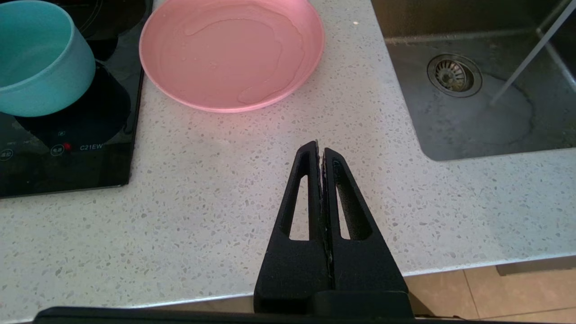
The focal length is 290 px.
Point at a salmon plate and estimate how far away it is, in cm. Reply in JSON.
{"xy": [231, 51], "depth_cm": 35.2}
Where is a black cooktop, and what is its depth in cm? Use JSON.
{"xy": [63, 158], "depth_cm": 28.6}
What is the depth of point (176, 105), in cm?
32.2
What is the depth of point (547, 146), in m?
0.56
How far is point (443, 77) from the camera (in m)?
0.63
